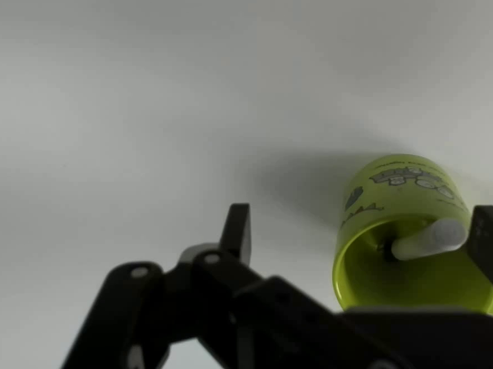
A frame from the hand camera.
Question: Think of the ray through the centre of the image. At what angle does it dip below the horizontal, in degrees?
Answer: 60

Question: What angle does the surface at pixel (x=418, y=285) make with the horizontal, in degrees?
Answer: 84

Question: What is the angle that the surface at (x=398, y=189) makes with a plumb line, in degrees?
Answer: 2

